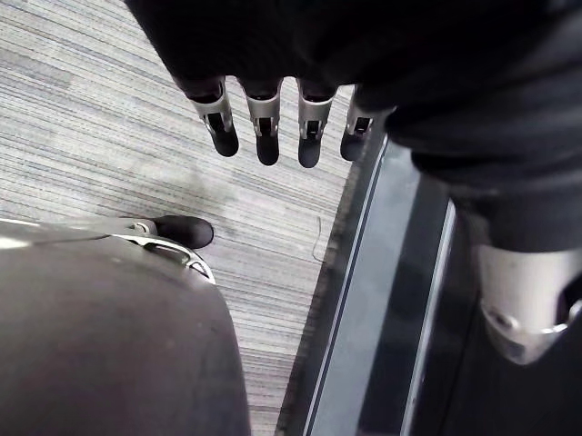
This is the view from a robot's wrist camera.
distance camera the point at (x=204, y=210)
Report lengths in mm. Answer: It's roughly 552 mm from the lens.
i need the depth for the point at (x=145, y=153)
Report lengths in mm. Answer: Approximately 515 mm.
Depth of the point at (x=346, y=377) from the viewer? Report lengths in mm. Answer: The camera is 540 mm from the point at (x=346, y=377).
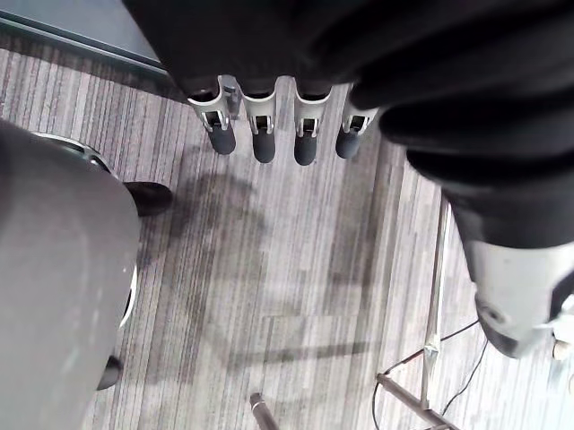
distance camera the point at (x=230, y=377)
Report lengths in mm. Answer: It's roughly 618 mm from the lens.
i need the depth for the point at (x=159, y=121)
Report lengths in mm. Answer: Approximately 542 mm.
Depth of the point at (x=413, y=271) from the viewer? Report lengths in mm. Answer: The camera is 834 mm from the point at (x=413, y=271).
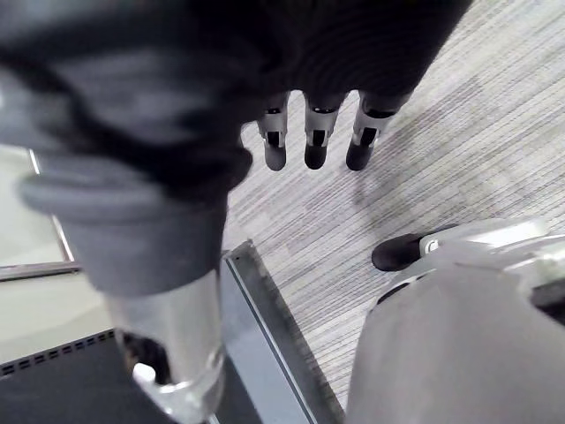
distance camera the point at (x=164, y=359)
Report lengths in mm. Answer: It's roughly 76 mm from the lens.
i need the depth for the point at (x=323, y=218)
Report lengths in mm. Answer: Approximately 615 mm.
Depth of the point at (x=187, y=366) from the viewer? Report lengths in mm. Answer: The camera is 78 mm from the point at (x=187, y=366).
